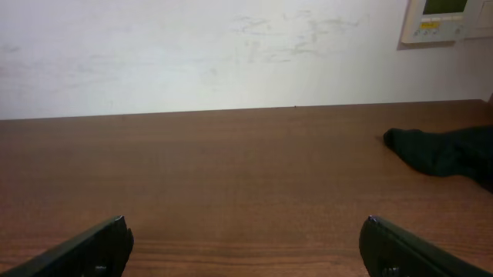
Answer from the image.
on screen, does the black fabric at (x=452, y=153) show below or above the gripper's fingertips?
Above.

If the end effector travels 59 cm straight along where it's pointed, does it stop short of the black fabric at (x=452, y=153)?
No.

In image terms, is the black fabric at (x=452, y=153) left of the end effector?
No.

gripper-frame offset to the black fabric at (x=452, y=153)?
31.8 cm to the right / 10.9 cm down / 26.6 cm forward.

